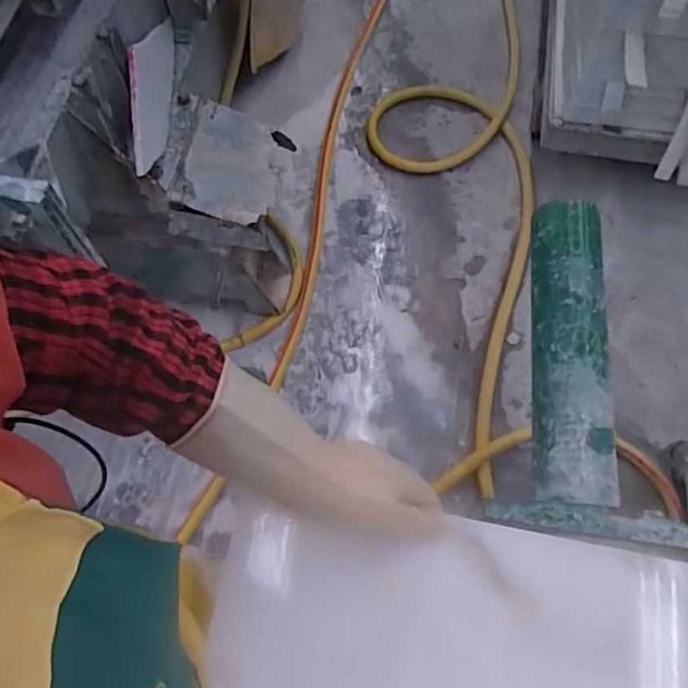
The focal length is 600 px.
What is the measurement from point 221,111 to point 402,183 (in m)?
0.564

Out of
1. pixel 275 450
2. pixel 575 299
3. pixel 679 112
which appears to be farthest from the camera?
pixel 679 112

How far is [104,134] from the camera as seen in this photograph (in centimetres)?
97.9

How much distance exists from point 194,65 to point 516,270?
86.4 centimetres

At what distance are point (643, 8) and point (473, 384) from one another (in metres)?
0.805

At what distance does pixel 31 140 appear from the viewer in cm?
86.5

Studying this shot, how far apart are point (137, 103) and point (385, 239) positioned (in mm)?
692

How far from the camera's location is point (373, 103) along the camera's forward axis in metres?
1.677

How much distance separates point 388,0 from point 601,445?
1607 millimetres

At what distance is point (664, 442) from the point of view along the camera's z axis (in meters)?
1.330

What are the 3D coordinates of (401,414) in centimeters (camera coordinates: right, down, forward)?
(13.0, 16.0, 138.3)

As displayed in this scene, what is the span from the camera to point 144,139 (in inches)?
41.37

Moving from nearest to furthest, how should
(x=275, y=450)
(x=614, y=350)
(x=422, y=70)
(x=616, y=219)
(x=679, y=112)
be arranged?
(x=275, y=450) → (x=679, y=112) → (x=614, y=350) → (x=616, y=219) → (x=422, y=70)

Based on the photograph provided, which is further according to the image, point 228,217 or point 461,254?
point 461,254

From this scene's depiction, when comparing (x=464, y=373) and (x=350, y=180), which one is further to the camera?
(x=350, y=180)

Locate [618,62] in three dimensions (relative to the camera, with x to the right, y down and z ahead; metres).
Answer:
(0.546, -0.561, 1.206)

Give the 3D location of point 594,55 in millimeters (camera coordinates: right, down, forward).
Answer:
(509, -589, 1231)

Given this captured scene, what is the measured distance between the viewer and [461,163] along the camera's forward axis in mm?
1579

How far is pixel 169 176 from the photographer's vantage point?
1095 mm

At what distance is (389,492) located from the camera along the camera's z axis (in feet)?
1.586

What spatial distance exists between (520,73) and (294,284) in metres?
0.893

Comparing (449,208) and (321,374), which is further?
(449,208)

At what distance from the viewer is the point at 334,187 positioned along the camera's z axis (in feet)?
5.050
